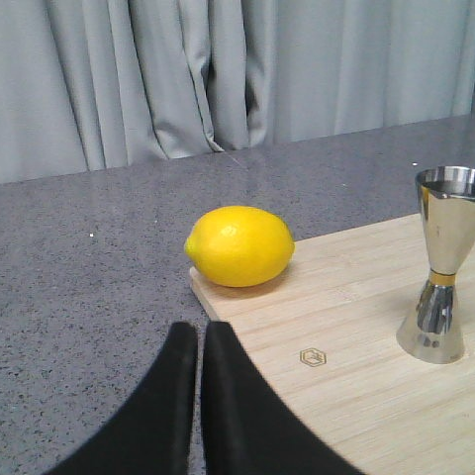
If the jigger located at (459, 197) were nudged slightly to the left from the camera's view, would the jigger located at (459, 197) and the lemon located at (238, 246) end up further apart or closer together? closer together
Starting at the jigger located at (459, 197) in the picture, which horizontal direction leads away from the lemon located at (238, 246), left or right? right
